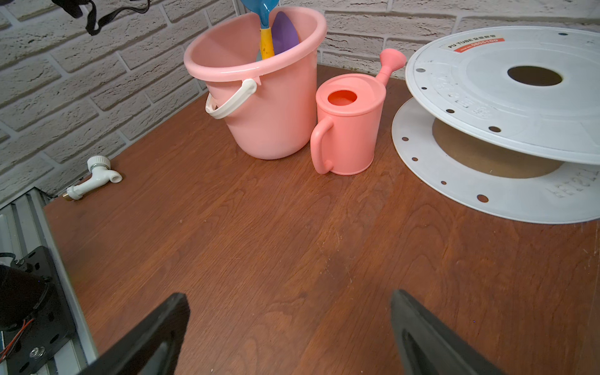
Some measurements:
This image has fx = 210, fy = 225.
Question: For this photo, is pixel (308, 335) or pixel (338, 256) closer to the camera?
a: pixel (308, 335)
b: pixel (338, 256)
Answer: a

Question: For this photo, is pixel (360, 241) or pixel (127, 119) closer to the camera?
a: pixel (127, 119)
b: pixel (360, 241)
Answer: b

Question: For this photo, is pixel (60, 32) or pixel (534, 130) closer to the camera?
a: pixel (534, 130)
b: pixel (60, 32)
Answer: a

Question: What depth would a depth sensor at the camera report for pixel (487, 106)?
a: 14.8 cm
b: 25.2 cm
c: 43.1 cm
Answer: b

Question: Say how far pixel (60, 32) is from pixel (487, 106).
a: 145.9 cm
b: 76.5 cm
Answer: b

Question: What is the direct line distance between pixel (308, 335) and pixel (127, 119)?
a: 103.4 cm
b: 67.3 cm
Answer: b

